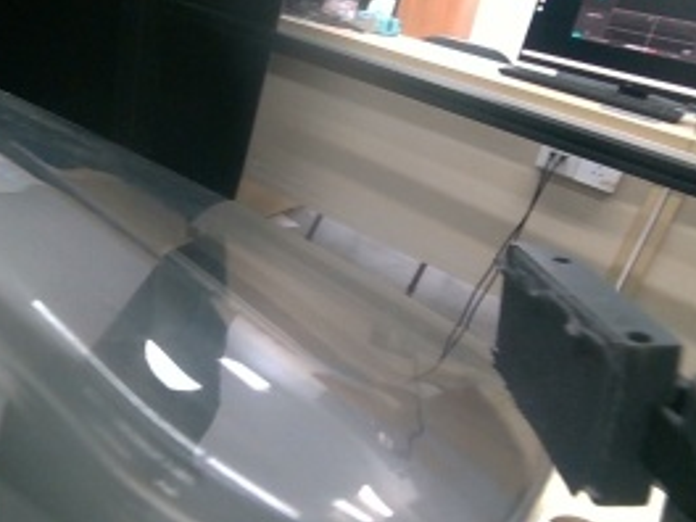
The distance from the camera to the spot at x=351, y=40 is 1.4 m.
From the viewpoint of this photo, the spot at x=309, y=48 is 1.2 m away.
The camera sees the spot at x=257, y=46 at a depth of 1.2 m.
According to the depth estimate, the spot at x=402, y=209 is 1.5 m from the camera.
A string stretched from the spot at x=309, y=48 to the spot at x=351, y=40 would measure 0.3 m.
